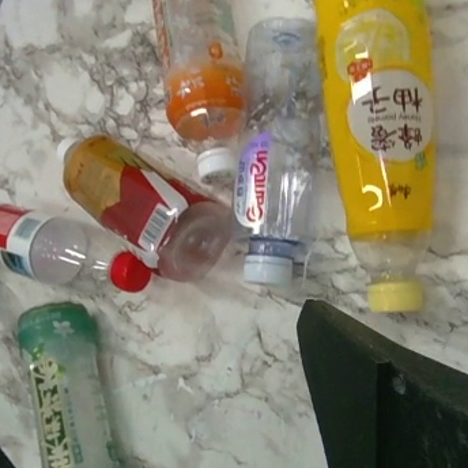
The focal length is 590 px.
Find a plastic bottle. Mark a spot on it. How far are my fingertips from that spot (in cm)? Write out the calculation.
Where the fingertips would meet: pixel (125, 310), depth ≈ 14.9 cm
Plastic bottle: pixel (57, 251), depth ≈ 51.2 cm
Forward = object depth − fingertip depth = 51.2 − 14.9 = 36.3 cm
Right of the fingertips ≈ -7.5 cm
Down from the fingertips ≈ -0.7 cm
Distance = √(forward² + right² + down²) = √(36.3² + (-7.5)² + (-0.7)²) = 37.1 cm
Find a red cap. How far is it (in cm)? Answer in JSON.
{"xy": [129, 275], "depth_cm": 45.9}
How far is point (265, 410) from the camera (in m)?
0.409
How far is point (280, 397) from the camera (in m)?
0.404
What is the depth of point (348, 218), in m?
0.349
